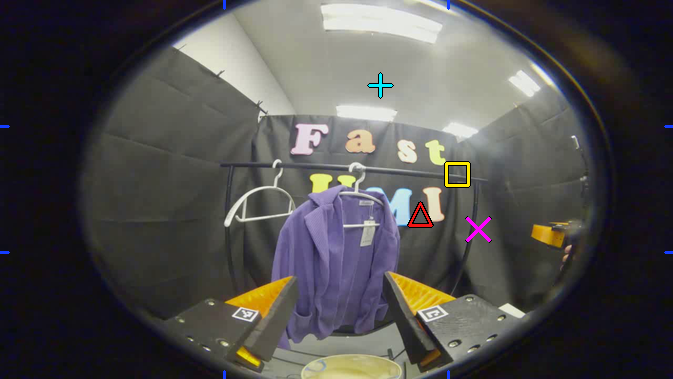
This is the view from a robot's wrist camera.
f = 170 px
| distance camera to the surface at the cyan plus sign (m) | 2.2 |
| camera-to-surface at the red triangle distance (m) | 1.2 |
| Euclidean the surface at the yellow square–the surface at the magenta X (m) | 0.6 |
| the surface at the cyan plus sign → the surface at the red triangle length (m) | 2.5 |
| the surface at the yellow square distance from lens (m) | 1.2 |
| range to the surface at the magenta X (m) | 0.8 |
